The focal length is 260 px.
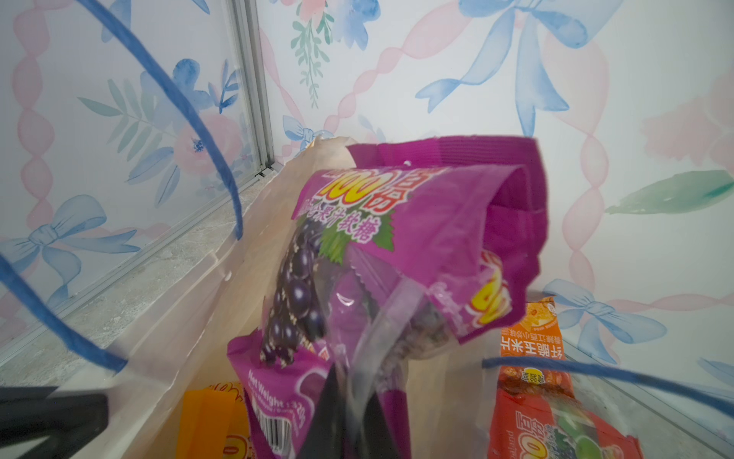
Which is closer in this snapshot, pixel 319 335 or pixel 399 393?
pixel 399 393

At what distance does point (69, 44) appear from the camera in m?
0.299

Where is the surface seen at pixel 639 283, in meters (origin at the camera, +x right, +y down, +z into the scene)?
(0.389, 0.067, 0.346)

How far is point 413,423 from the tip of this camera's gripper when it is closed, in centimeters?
22.0

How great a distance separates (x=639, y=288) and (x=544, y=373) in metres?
0.165

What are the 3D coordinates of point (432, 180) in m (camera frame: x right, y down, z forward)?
(0.029, -0.016, 0.092)

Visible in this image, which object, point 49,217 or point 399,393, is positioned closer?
point 399,393

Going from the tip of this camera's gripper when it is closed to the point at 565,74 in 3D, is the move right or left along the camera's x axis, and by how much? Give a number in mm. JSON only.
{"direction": "right", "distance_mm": 229}

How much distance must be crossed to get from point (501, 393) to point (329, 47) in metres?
0.537

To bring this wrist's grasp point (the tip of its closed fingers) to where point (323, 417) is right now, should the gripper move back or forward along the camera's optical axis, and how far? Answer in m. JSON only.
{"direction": "back", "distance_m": 0.030}

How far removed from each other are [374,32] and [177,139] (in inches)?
14.66

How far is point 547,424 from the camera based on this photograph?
1.034 feet

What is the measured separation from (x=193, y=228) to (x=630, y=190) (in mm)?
653

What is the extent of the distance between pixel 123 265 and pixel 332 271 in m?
0.541

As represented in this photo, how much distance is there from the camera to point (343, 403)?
0.070m

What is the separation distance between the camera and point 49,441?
0.318 feet

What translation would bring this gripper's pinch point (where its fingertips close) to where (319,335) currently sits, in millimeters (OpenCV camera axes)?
(-13, -12, 5)

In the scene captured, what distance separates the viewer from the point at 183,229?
50.9cm

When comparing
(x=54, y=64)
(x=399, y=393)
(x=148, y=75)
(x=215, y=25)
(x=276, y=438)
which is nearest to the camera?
(x=399, y=393)

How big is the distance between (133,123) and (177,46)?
0.423 feet

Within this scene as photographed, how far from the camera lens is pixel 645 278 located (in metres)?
0.339

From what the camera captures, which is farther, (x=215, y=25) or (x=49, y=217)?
(x=215, y=25)

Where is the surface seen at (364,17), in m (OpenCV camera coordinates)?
(0.019, -0.273, 0.355)

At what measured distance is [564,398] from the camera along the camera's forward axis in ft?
1.146

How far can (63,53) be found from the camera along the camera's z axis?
298mm

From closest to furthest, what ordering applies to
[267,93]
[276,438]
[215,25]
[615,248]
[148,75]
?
1. [276,438]
2. [615,248]
3. [148,75]
4. [215,25]
5. [267,93]

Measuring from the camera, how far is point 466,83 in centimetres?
33.0
